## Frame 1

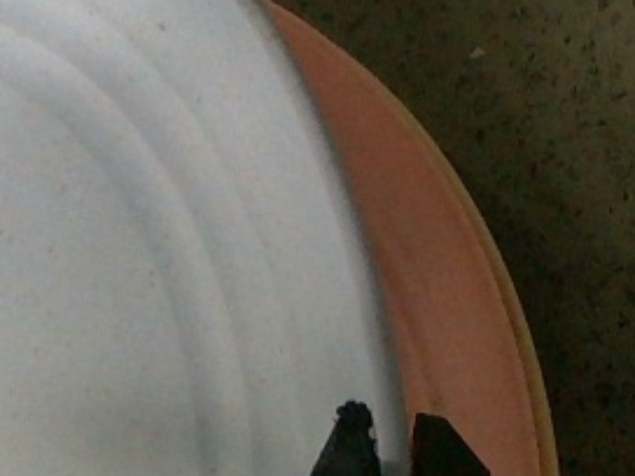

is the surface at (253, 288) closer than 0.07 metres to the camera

No.

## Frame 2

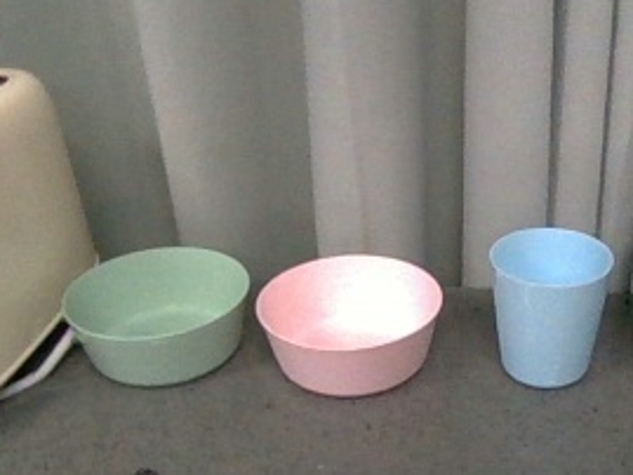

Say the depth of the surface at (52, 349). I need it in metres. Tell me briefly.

0.640 metres.

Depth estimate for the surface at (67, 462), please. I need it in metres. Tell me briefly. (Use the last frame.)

Roughly 0.543 metres from the viewpoint.

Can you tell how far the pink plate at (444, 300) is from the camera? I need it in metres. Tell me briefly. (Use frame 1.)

Estimated at 0.149 metres.

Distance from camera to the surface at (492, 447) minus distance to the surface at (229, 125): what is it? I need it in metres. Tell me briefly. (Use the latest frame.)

Estimated -0.160 metres.

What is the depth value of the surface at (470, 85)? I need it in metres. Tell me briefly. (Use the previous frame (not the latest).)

Approximately 0.184 metres.

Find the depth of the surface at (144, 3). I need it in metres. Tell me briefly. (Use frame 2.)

I'd estimate 0.624 metres.

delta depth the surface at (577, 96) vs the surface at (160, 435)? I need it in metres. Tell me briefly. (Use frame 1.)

0.047 metres farther.

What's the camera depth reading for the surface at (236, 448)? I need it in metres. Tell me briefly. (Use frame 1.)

I'd estimate 0.122 metres.

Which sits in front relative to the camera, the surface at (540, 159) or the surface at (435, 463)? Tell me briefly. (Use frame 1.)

The surface at (435, 463) sits closer.

